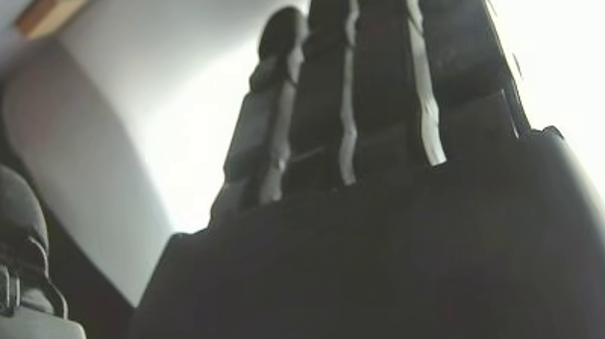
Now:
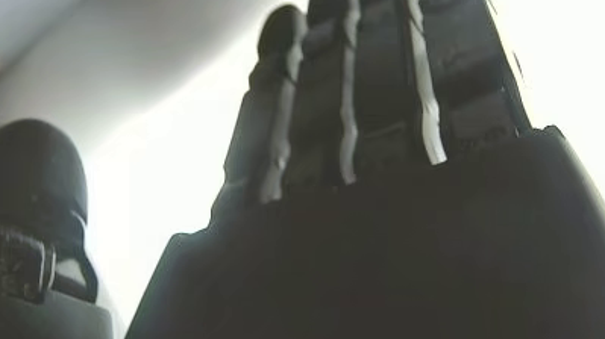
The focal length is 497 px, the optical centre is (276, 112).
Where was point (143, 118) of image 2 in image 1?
[221, 59]
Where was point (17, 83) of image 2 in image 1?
[99, 18]
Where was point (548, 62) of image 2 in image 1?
out of view
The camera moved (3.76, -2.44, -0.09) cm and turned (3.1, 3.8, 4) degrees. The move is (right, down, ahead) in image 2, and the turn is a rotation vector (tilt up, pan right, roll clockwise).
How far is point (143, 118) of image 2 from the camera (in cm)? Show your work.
Same point in image 1: (221, 59)
Lens distortion: small
Without the rotation = (221, 59) rotated by (-3.1, -3.8, -4) degrees = (185, 91)
Parallax in x = 185 - 143 = 42 px
Pixels from centre = 185 - 276 = -91 px
Depth = (focal length * move right - pixels from centre * move ahead) / parallax = (497 * 3.76 - (-91) * (-0.09)) / 42 = (1868.72 - 8.19) / 42 = 1860.53 / 42 = 44.3 cm
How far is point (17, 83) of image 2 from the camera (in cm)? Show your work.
Same point in image 1: (99, 18)
Lens distortion: small
Without the rotation = (99, 18) rotated by (-3.1, -3.8, -4) degrees = (57, 57)
Parallax in x = 57 - 17 = 40 px
Pixels from centre = 57 - 276 = -219 px
Depth = (focal length * move right - pixels from centre * move ahead) / parallax = (497 * 3.76 - (-219) * (-0.09)) / 40 = (1868.72 - 19.71) / 40 = 1849.01 / 40 = 46.2 cm
